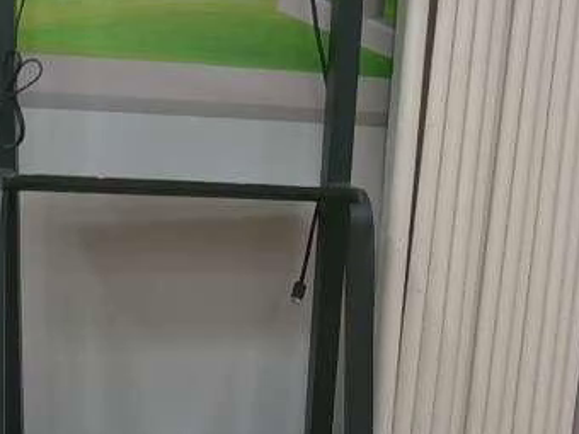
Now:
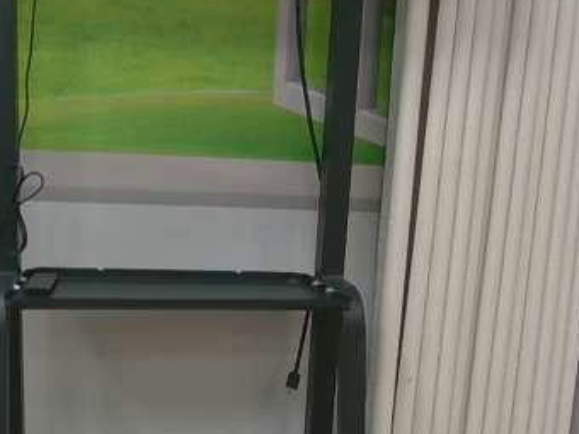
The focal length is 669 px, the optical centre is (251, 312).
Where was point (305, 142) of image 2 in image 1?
[311, 52]
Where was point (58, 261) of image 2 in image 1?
[57, 169]
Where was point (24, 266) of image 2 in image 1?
[22, 167]
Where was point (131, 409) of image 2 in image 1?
[132, 329]
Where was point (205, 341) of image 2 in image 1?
[207, 258]
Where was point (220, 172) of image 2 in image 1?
[223, 81]
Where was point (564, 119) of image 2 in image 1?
[577, 21]
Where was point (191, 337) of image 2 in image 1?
[193, 254]
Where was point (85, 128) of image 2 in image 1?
[85, 32]
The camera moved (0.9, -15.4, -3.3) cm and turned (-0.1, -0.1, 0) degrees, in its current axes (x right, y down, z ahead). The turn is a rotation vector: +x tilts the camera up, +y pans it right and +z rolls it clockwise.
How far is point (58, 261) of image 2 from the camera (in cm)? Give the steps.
Same point in image 1: (57, 169)
Lens distortion: small
Corrected for the turn = (57, 169) rotated by (0.1, 0.1, 0) degrees = (58, 168)
Shift in y = 168 - 261 = -93 px
Pixels from centre = 168 - 312 = -144 px
Depth = (focal length * move down - pixels from centre * move ahead) / shift = (669 * (-15.4) - (-144) * (-3.3)) / (-93) = (-10302.6 - 475.2) / (-93) = -10777.8 / (-93) = 115.9 cm
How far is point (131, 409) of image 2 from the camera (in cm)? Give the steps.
Same point in image 1: (132, 329)
Lens distortion: small
Corrected for the turn = (132, 329) rotated by (0.1, 0.1, 0) degrees = (133, 328)
Shift in y = 328 - 409 = -81 px
Pixels from centre = 328 - 312 = 16 px
Depth = (focal length * move down - pixels from centre * move ahead) / shift = (669 * (-15.4) - 16 * (-3.3)) / (-81) = (-10302.6 - (-52.8)) / (-81) = -10249.8 / (-81) = 126.5 cm
